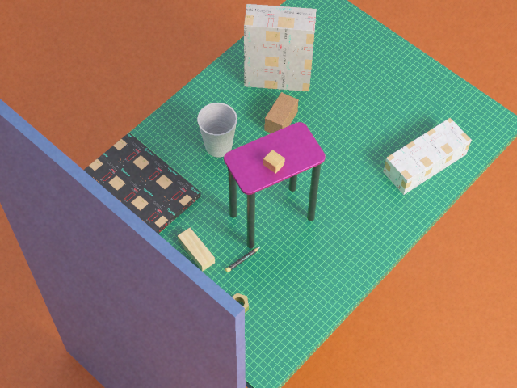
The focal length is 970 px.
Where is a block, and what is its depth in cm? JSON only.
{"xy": [196, 249], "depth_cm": 209.9}
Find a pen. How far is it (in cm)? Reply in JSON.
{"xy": [241, 259], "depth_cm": 210.5}
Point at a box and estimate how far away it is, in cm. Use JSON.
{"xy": [143, 183], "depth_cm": 218.6}
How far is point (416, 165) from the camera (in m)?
2.166
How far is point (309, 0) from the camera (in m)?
2.489
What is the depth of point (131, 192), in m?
2.173
